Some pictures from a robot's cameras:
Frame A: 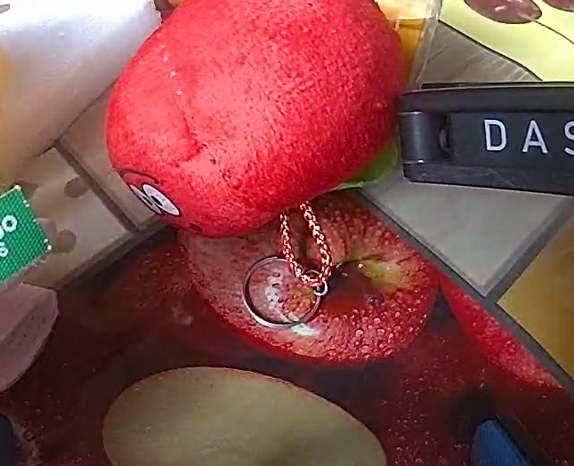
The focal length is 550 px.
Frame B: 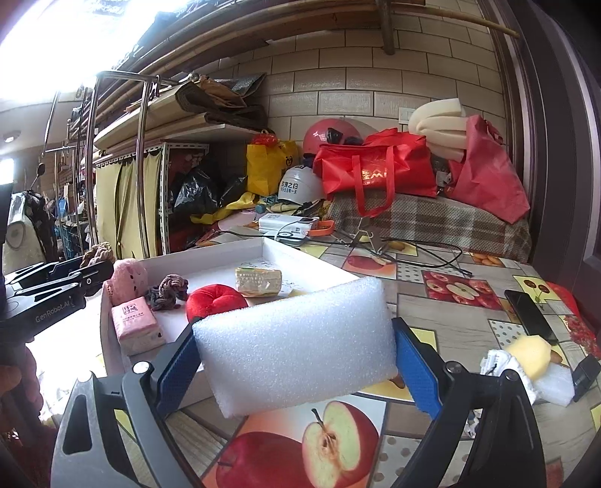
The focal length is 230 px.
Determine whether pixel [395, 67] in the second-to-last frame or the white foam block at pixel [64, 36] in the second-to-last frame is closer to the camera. Pixel [395, 67] in the second-to-last frame
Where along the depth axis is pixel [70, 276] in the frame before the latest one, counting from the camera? About 13.0 centimeters
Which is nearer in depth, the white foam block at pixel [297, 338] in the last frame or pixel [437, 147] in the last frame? The white foam block at pixel [297, 338] in the last frame
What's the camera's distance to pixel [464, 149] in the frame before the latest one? About 10.2 centimeters
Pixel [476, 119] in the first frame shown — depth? About 10.0 centimeters
